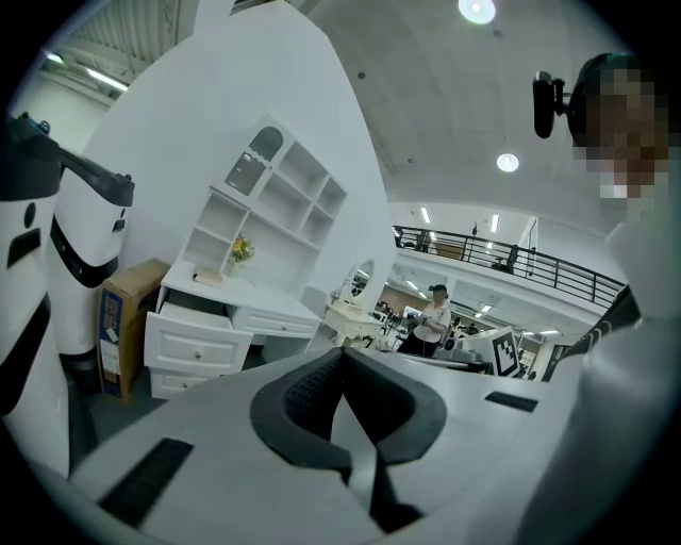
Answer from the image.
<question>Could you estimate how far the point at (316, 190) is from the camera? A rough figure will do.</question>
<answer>About 1.4 metres</answer>
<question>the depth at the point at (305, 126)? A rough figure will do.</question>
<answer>About 1.3 metres</answer>
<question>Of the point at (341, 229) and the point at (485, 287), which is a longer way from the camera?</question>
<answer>The point at (485, 287)</answer>
